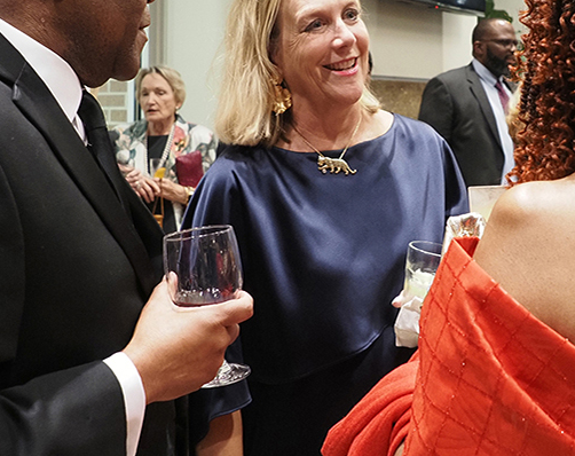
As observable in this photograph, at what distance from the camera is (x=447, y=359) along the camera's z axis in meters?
0.95

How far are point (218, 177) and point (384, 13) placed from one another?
3741mm

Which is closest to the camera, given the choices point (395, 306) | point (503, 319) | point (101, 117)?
point (503, 319)

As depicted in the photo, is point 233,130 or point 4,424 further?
point 233,130

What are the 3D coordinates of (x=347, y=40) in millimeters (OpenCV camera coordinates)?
(122, -379, 1779)

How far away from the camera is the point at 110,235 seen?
1154 mm

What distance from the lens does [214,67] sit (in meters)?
2.18

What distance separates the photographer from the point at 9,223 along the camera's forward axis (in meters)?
0.99

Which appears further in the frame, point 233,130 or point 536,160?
point 233,130

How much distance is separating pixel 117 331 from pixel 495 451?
49cm

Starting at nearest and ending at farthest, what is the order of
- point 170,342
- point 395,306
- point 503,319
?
point 503,319
point 170,342
point 395,306

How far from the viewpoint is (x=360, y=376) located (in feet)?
5.59

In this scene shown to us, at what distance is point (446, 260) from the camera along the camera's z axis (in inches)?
38.6

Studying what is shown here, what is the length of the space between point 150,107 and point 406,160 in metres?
2.79

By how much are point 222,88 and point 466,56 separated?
4.73m

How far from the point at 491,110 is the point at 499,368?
166 inches

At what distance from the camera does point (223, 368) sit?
143cm

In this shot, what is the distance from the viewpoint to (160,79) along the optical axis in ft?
14.6

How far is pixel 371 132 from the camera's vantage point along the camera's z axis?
1867 mm

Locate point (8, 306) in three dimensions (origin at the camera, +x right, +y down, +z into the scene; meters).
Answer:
(-0.30, 0.08, 0.99)

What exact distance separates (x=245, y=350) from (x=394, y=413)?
2.18 ft

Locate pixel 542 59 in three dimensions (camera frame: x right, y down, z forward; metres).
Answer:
(0.29, -0.19, 0.98)

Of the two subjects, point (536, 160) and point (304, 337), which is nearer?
point (536, 160)
